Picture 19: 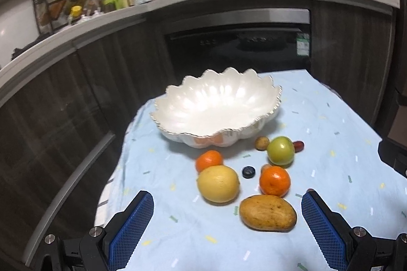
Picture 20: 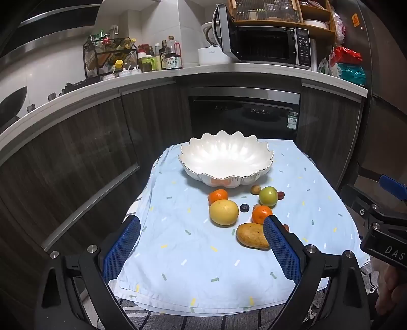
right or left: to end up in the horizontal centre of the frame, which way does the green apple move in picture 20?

left

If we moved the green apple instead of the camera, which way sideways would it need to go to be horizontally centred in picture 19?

left

